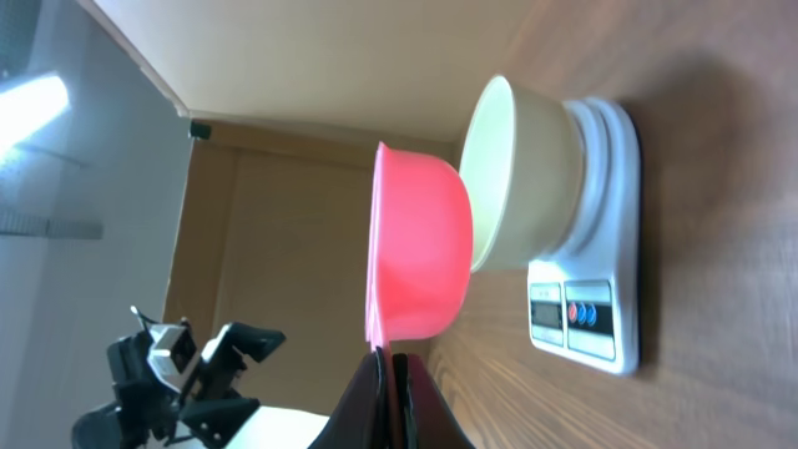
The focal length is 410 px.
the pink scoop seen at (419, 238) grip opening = 30 mm
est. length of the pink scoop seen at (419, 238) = 58 mm
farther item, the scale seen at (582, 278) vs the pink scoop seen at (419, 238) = The scale
